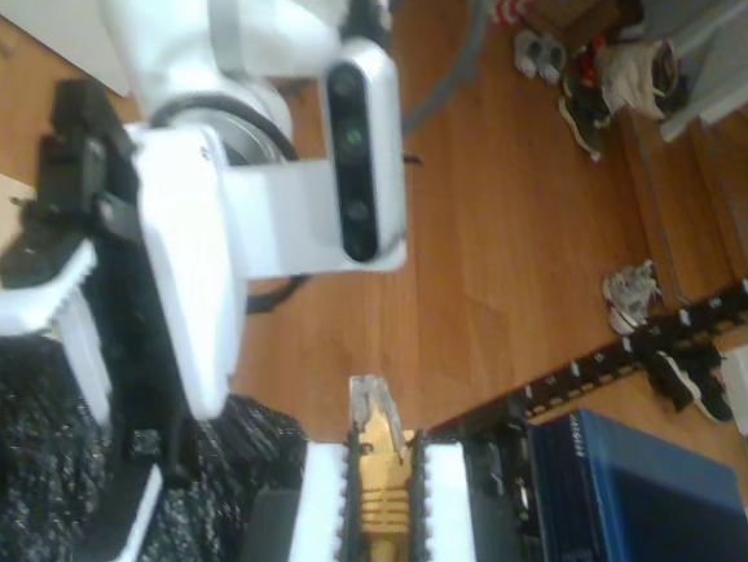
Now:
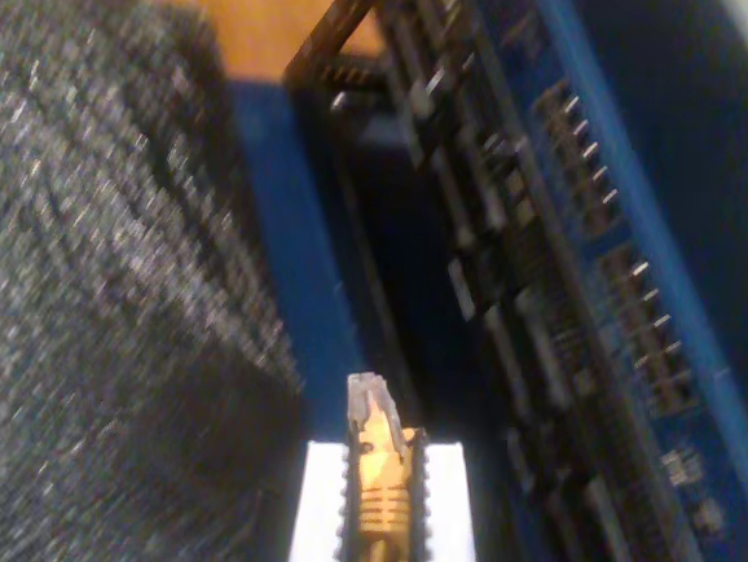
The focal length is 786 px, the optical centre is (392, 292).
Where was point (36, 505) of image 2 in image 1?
out of view
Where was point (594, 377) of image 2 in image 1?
out of view
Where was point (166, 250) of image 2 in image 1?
out of view
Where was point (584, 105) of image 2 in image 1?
out of view
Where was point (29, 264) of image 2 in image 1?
out of view
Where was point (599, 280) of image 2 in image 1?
out of view
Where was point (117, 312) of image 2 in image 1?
out of view
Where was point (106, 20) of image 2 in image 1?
[226, 430]
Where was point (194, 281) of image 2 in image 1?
out of view
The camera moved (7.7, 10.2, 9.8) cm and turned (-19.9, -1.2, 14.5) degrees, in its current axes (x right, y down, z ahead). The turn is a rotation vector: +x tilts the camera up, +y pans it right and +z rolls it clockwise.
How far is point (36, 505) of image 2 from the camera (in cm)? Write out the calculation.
Same point in image 1: out of view, so can't triangulate
Depth ≈ 40.8 cm
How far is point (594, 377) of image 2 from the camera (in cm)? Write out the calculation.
Same point in image 1: out of view, so can't triangulate
Depth ≈ 42.5 cm
